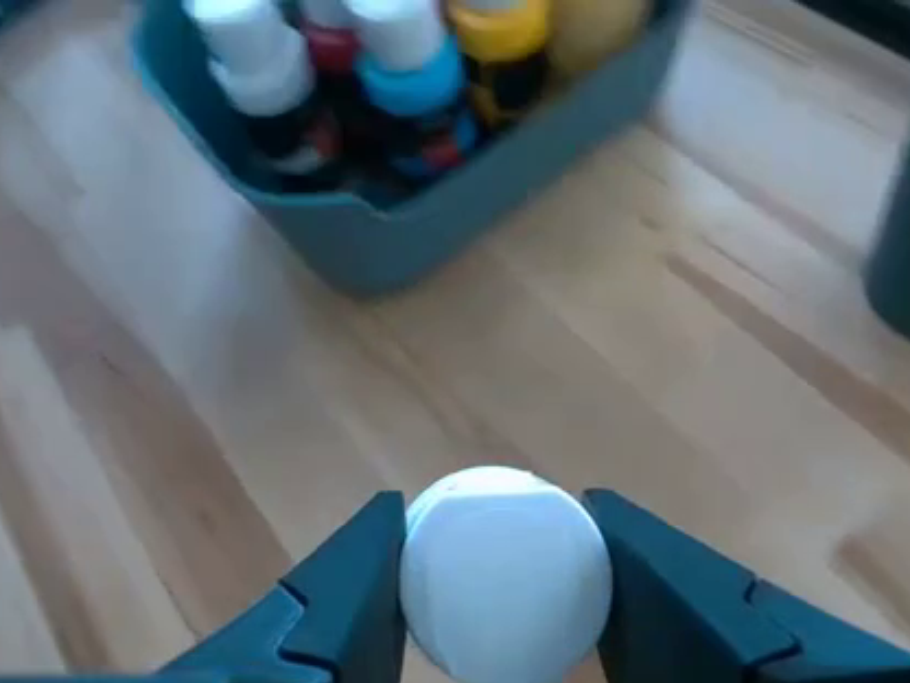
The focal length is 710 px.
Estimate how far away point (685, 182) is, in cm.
28.9
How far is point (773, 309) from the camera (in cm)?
25.8
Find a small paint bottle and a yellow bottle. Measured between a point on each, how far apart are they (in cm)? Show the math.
Small paint bottle: pixel (259, 66), depth ≈ 24.8 cm
Yellow bottle: pixel (502, 47), depth ≈ 24.4 cm
Offset across the image ≈ 8.5 cm
Depth offset = 24.8 − 24.4 = 0.4 cm
Distance = √(offset across the image² + depth offset²) = √(8.5² + 0.4²) = 8.5 cm
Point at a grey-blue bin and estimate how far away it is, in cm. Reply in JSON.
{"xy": [370, 250], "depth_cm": 25.5}
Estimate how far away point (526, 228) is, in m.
0.295
